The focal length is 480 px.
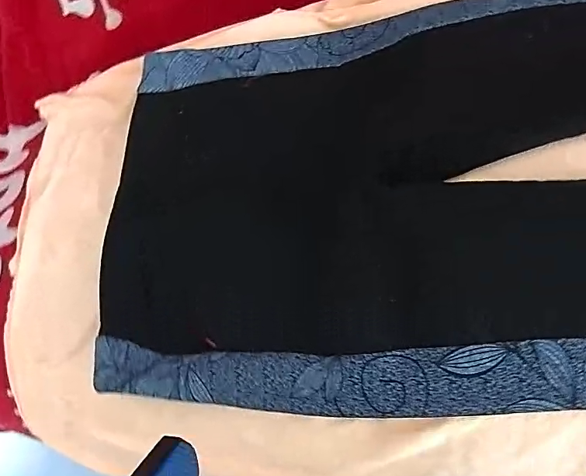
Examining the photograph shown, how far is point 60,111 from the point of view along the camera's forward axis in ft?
1.976

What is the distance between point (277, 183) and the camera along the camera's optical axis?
390 mm

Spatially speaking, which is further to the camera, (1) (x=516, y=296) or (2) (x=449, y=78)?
(2) (x=449, y=78)

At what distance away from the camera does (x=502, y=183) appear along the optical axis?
0.302m

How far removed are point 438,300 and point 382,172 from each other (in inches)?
4.22

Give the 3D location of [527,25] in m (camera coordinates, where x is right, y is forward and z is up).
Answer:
(0.184, 0.341, 0.187)

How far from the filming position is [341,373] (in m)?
0.322

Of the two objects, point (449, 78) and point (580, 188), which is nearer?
point (580, 188)

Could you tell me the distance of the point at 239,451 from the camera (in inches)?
14.62

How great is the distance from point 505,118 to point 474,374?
18.7cm

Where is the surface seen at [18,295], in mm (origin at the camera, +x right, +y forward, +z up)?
(-339, 513, -55)

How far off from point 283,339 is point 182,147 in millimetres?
210

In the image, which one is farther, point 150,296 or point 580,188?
point 150,296

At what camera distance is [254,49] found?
18.29 inches

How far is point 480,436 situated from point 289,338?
154 mm

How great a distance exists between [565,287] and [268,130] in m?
0.276

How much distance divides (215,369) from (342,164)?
0.185m

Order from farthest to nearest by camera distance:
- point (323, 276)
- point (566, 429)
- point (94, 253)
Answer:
1. point (94, 253)
2. point (323, 276)
3. point (566, 429)

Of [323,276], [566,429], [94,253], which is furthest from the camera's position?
[94,253]

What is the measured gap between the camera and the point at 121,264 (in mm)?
418

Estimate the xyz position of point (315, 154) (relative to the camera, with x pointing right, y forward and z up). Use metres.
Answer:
(0.017, 0.387, 0.068)

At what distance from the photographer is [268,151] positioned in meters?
0.408

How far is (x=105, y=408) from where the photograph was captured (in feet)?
1.402
